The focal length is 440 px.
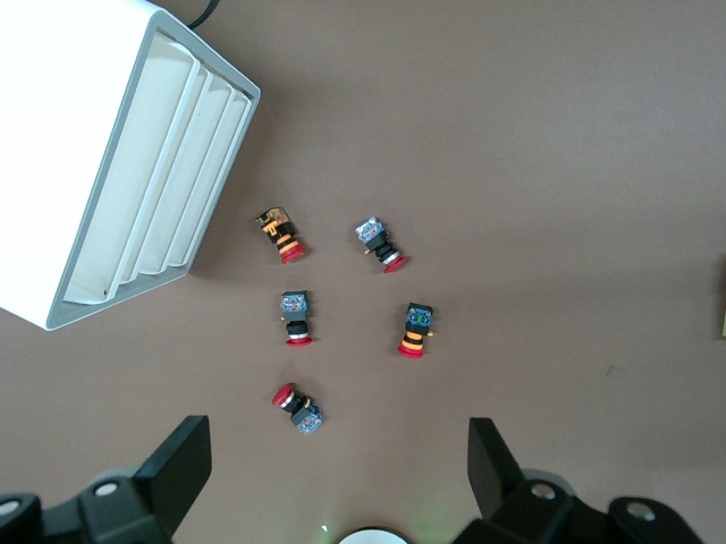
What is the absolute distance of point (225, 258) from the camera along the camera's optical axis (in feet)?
2.12

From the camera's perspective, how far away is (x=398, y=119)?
0.60 meters

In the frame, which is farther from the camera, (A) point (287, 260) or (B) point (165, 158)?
(A) point (287, 260)

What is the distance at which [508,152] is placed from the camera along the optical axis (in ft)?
1.99

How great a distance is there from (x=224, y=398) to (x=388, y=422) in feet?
0.85

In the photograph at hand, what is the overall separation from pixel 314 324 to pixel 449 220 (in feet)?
0.82

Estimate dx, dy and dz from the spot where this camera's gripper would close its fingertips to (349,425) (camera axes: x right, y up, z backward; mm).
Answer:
(-16, -171, -525)

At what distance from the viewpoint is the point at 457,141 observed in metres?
0.60

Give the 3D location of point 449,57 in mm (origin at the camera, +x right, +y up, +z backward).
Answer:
(111, 294, -585)

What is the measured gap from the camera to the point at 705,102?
585 mm

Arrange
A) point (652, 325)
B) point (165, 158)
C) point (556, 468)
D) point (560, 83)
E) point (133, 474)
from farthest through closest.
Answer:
point (556, 468), point (652, 325), point (560, 83), point (165, 158), point (133, 474)

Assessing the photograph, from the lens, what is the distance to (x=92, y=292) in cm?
42.0

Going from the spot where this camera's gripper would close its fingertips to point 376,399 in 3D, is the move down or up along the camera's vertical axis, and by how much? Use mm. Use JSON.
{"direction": "down", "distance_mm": 127}

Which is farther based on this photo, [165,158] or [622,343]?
[622,343]

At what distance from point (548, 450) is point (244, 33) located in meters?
0.76

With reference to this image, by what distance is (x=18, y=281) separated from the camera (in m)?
0.36

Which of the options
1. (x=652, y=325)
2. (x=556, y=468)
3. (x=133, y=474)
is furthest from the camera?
(x=556, y=468)

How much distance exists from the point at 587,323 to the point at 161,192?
593mm

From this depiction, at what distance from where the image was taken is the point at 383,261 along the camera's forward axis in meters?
0.61

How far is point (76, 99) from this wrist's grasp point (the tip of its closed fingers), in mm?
338

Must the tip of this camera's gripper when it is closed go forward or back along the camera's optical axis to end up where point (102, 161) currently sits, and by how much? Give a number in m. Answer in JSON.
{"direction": "forward", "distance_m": 0.180}

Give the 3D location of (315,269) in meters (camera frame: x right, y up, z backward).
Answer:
(-0.074, 0.011, -0.645)

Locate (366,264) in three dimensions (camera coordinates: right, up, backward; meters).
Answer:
(0.001, 0.018, -0.641)

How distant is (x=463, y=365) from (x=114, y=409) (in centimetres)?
55.7

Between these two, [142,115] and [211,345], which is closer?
[142,115]

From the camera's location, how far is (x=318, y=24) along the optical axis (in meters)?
0.58

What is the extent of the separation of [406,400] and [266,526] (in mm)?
326
